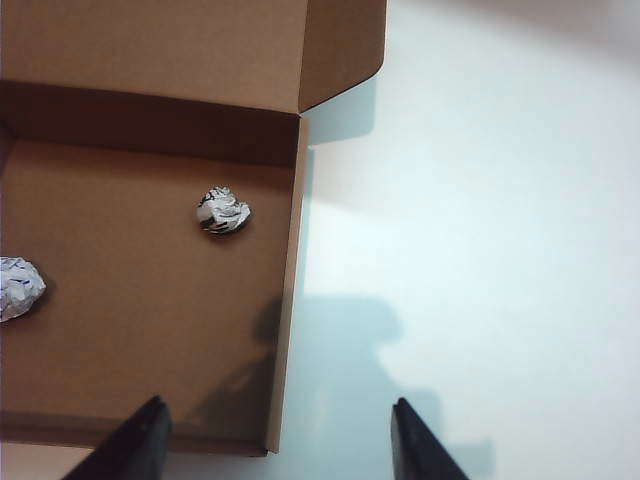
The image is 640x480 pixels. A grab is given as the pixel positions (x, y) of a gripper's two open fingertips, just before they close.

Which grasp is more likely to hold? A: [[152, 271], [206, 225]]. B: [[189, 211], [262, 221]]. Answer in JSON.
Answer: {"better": "B", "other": "finger_hits_object"}

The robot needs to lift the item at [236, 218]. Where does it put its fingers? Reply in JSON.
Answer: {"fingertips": [[197, 238], [248, 195]]}

